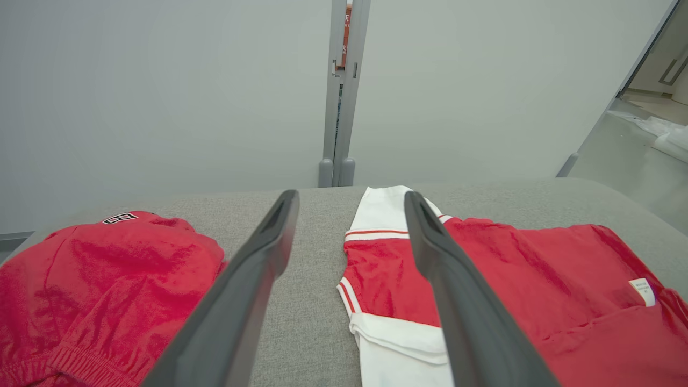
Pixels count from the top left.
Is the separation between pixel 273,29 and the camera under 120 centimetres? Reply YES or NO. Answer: YES
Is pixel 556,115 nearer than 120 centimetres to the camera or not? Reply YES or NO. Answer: YES
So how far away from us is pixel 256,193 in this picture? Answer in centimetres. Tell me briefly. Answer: Around 42.8 centimetres.
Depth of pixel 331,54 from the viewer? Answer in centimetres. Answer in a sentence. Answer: Its depth is about 59.0 centimetres.
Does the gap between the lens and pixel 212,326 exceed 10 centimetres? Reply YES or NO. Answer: NO
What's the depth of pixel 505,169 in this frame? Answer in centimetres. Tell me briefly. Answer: Depth: 96.3 centimetres.
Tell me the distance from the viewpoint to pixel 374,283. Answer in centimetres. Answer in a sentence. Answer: Its depth is about 28.0 centimetres.
